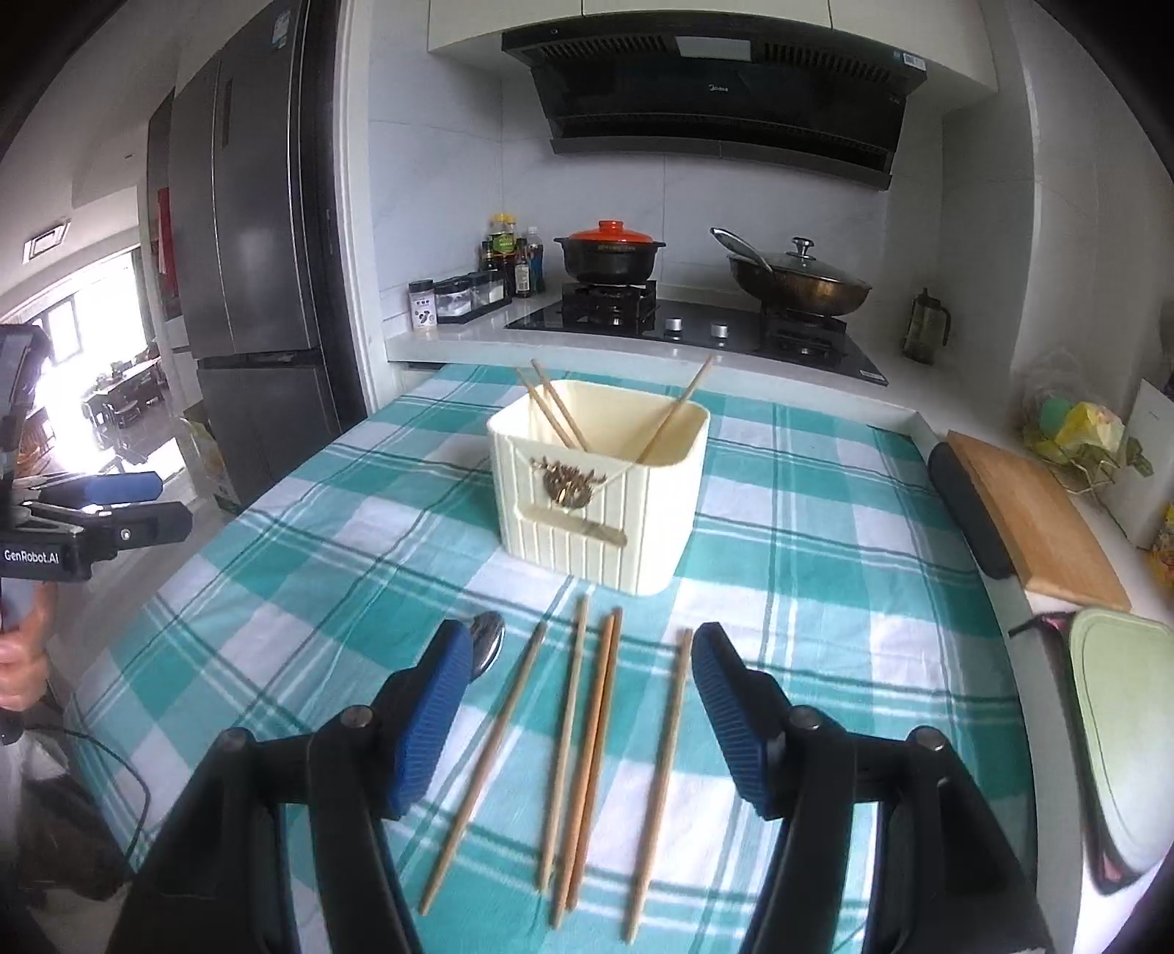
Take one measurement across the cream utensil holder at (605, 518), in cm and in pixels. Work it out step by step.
Real size: about 17.9 cm
Edges: (571, 575), (606, 385)
Size in pixels = sqrt((606 - 571)^2 + (575 - 385)^2) = 193 px
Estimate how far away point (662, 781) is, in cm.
23.7
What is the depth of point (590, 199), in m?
1.057
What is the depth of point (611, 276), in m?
0.883
